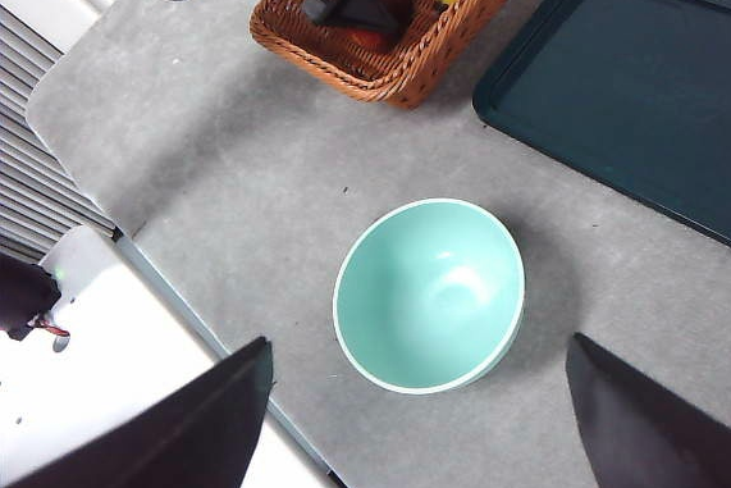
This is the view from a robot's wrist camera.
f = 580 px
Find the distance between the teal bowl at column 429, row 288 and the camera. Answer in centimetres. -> 39.3 centimetres.
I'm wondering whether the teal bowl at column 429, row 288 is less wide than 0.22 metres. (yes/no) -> Yes.
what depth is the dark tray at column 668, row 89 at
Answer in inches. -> 15.6 inches.
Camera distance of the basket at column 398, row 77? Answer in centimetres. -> 41.6 centimetres.
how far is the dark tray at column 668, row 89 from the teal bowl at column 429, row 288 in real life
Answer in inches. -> 8.4 inches.
